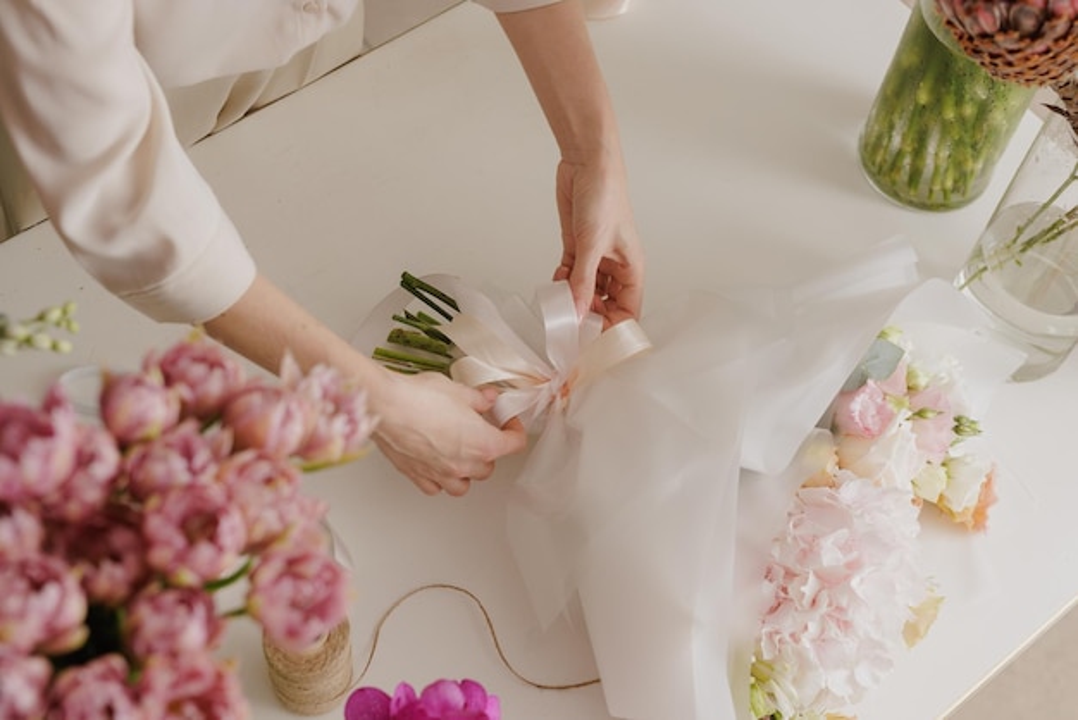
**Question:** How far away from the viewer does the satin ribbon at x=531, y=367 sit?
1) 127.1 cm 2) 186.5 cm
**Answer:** 2

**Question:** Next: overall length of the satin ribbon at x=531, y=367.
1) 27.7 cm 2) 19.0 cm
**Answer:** 2

